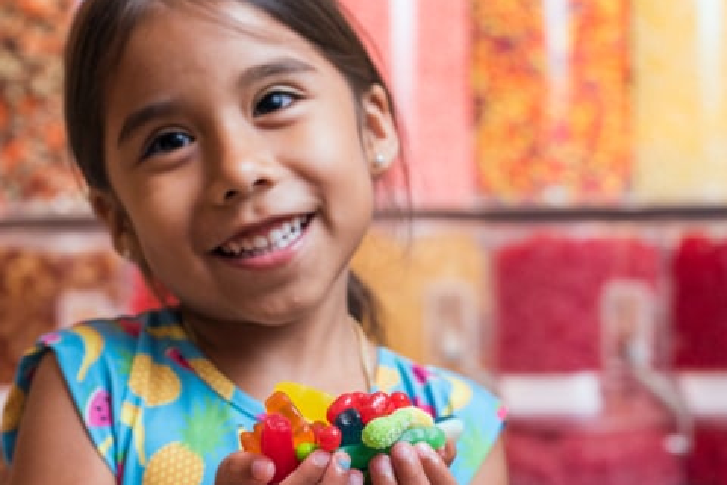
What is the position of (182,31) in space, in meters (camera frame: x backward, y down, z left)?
(-0.85, -0.13, 0.11)

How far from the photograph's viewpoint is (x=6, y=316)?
158cm

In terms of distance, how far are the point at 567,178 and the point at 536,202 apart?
5cm

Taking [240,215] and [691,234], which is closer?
[240,215]

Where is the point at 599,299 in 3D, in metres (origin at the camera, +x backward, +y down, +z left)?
(-1.61, 0.07, -0.28)

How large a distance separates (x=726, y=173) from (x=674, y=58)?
16 centimetres

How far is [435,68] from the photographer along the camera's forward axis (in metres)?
1.71

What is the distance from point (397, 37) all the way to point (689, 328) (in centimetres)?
51

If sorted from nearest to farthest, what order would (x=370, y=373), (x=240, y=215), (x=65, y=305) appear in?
1. (x=240, y=215)
2. (x=370, y=373)
3. (x=65, y=305)

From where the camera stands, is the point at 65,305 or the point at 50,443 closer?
the point at 50,443

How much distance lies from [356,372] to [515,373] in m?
0.69

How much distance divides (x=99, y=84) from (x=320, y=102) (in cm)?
15

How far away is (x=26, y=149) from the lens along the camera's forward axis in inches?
64.7

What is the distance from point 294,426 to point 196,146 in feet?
0.77

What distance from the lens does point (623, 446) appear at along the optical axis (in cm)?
157

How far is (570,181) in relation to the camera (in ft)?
5.50

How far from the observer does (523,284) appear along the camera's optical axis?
1.62 m

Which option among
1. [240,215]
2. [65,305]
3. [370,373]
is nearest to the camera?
[240,215]

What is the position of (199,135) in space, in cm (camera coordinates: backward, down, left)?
(-84, -7, 10)

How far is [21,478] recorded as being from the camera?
84 centimetres

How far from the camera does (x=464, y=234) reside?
166cm

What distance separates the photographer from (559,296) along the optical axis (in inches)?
63.4

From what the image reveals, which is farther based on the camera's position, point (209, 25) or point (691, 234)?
point (691, 234)
